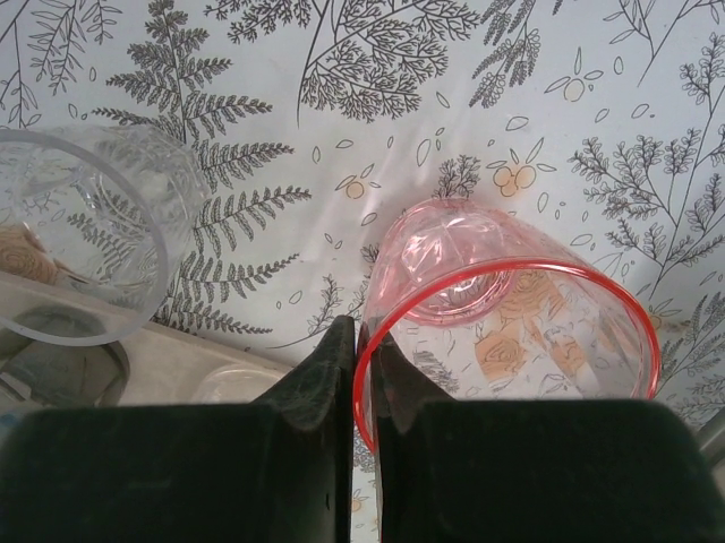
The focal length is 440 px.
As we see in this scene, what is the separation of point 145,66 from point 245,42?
3.9cm

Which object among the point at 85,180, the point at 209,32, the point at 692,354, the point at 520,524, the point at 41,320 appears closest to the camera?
the point at 520,524

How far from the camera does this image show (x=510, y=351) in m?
0.227

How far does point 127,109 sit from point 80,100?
0.017m

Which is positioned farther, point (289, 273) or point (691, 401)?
point (691, 401)

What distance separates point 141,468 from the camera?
3.1 cm

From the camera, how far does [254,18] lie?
158mm

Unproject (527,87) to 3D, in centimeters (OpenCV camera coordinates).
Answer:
(6.5, -7.2, 17.1)

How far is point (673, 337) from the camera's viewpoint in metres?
0.225

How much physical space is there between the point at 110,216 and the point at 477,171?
15.7cm

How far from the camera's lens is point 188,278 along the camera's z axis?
0.204 m

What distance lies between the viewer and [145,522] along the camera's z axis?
0.030 metres

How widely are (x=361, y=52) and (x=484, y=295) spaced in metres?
0.121

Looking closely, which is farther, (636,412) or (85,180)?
(85,180)

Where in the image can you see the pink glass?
(510, 306)

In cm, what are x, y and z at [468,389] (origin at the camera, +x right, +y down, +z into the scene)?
(5.9, 6.3, 23.8)

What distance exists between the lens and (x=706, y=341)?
22.7cm

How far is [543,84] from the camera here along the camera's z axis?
170 millimetres
